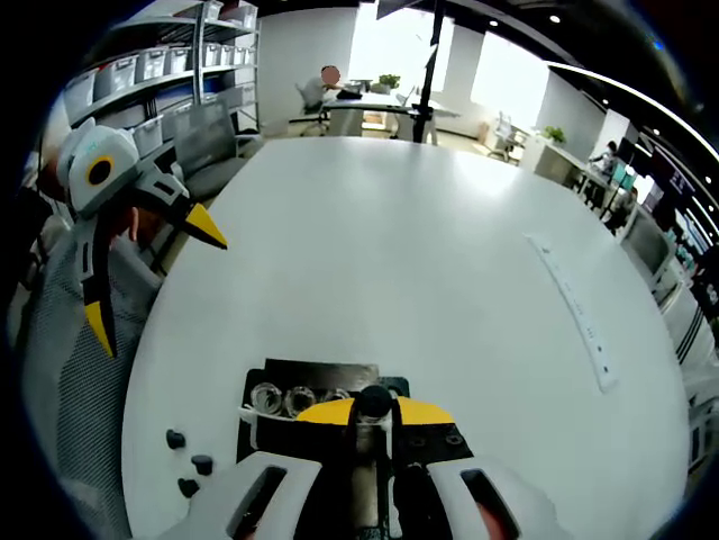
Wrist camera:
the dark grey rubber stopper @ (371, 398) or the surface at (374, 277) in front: dark grey rubber stopper @ (371, 398)
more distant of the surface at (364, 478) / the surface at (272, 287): surface at (272, 287)
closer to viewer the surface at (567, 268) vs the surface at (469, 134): surface at (567, 268)
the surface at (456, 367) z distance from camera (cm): 20.6
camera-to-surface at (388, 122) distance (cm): 329.5
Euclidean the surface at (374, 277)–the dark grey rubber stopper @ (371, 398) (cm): 16.5
